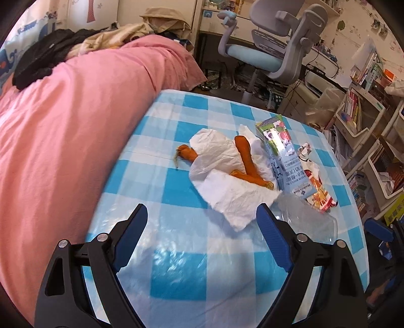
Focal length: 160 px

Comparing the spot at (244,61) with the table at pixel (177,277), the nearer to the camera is the table at pixel (177,277).
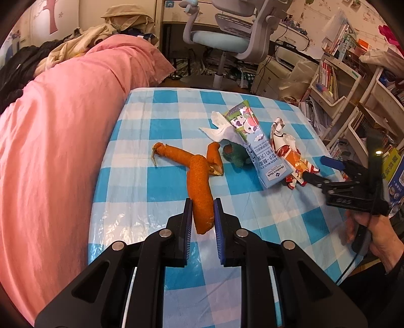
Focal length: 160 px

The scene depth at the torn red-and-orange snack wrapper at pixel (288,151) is 0.248 m.
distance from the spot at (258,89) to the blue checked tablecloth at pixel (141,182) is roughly 1.355 m
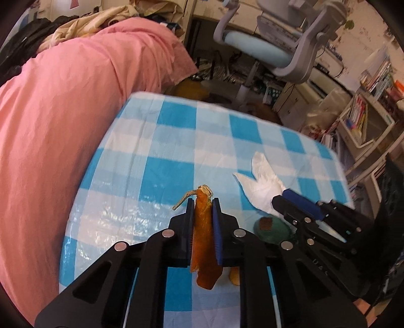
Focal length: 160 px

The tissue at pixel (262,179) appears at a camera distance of 0.191 m.
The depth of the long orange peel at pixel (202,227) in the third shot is 0.106 m.
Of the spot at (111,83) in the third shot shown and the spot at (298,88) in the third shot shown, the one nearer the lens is the spot at (111,83) in the third shot shown.
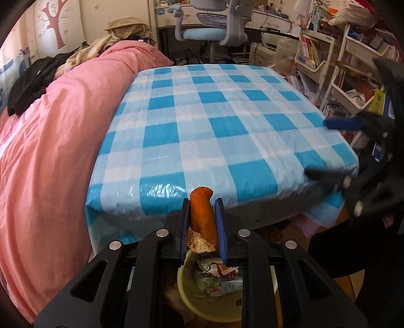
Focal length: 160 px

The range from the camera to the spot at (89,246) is 0.158 m.
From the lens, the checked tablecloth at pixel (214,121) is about 0.265 m away.
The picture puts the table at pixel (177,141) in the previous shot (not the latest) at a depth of 0.197 m.
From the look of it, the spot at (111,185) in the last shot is 0.179 m from the camera.
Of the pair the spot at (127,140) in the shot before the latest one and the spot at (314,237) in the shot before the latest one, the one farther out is the spot at (127,140) in the shot before the latest one.
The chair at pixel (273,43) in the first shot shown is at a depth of 0.478 m.
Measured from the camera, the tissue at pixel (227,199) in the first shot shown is 0.153 m away.
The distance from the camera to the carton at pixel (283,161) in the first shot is 0.177 m.
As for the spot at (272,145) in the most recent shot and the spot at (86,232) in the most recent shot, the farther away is the spot at (272,145) in the most recent shot.
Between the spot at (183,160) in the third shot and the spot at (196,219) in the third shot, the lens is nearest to the spot at (196,219) in the third shot.
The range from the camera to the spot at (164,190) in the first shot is 0.188 m.
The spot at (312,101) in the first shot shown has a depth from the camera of 0.789 m.
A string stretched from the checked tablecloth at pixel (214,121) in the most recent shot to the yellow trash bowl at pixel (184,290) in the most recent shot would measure 0.330 m.
